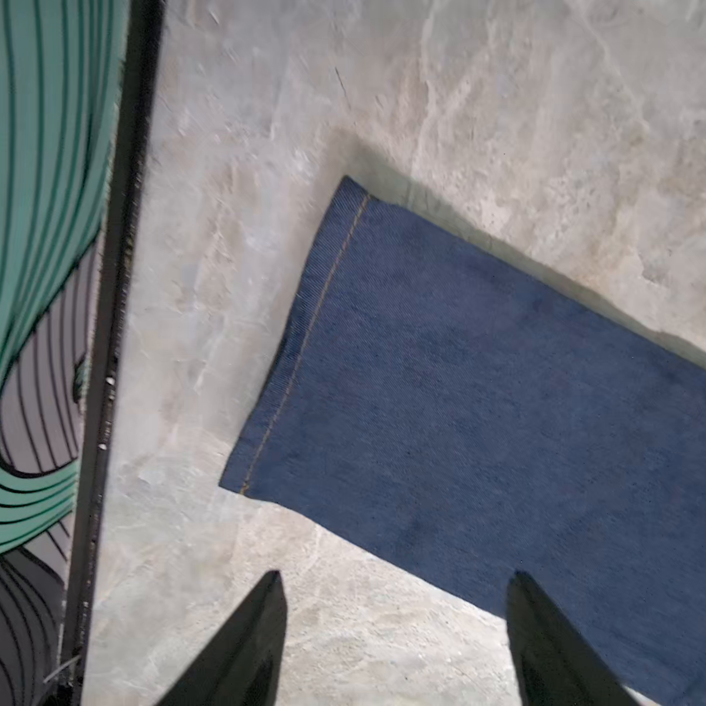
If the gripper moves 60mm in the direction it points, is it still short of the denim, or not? Yes.
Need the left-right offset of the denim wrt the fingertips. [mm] Right 41mm.
